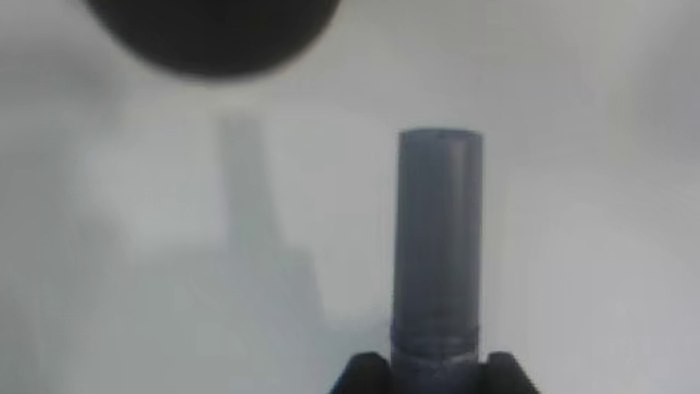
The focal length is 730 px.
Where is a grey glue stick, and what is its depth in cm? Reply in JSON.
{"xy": [435, 252], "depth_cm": 10.4}
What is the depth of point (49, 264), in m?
0.196
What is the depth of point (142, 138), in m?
0.203
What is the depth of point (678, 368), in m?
0.211
